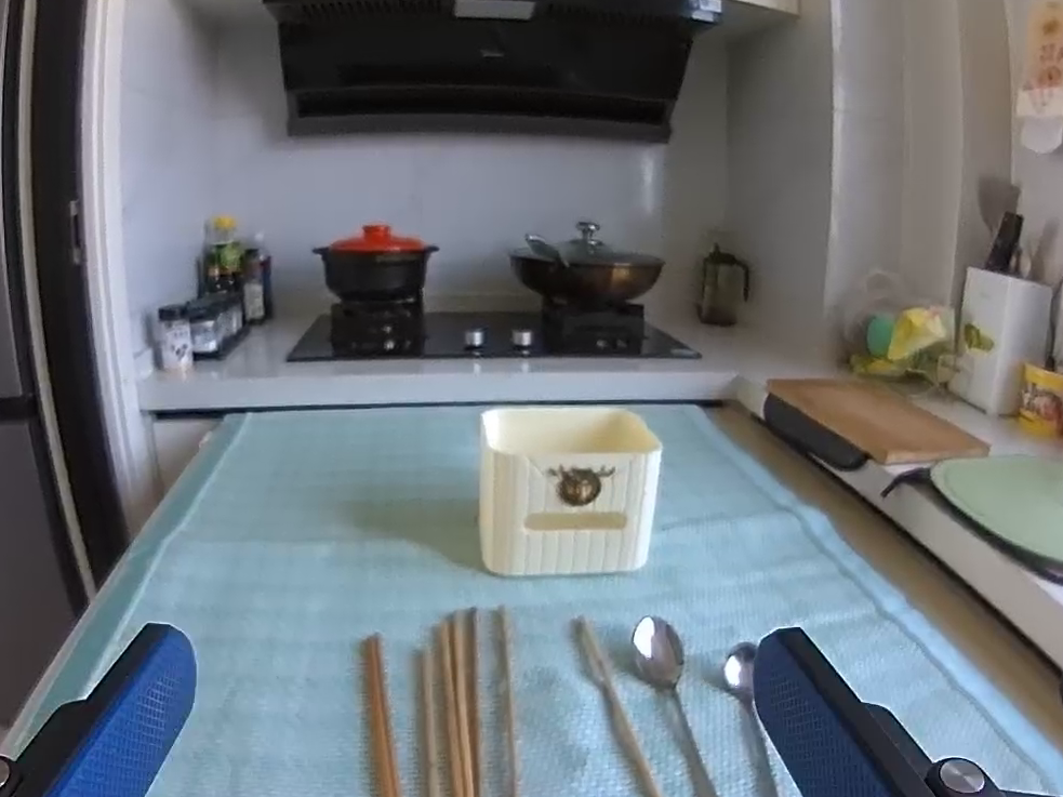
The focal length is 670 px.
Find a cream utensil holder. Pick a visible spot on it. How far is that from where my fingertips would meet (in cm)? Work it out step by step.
Where the fingertips would meet: pixel (469, 615), depth ~ 13.1 cm
Cream utensil holder: pixel (569, 479), depth ~ 58.5 cm
Forward = object depth - fingertip depth = 58.5 - 13.1 = 45.4 cm
Right of the fingertips ~ 8.7 cm
Down from the fingertips ~ -0.1 cm
Distance = sqrt(forward**2 + right**2 + down**2) = sqrt(45.4**2 + 8.7**2 + (-0.1)**2) = 46.2 cm
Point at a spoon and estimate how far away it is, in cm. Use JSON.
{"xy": [659, 650], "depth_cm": 48.7}
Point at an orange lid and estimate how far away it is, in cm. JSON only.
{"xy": [376, 235], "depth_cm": 125.8}
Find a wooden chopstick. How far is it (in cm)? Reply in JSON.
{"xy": [586, 635], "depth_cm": 52.9}
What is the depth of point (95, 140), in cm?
81.8
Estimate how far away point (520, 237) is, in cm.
156.1
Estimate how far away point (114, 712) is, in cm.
8.0
